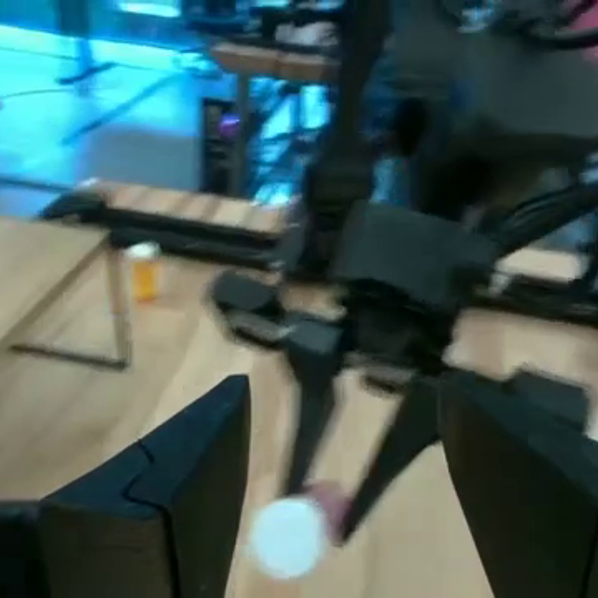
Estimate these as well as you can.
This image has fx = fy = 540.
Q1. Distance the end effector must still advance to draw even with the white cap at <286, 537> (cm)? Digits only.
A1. 5.2

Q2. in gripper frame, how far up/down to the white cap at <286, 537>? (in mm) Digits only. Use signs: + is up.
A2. -85

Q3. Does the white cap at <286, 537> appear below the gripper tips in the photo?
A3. yes

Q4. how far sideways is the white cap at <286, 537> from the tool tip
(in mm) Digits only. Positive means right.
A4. -13

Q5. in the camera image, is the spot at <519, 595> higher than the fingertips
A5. no

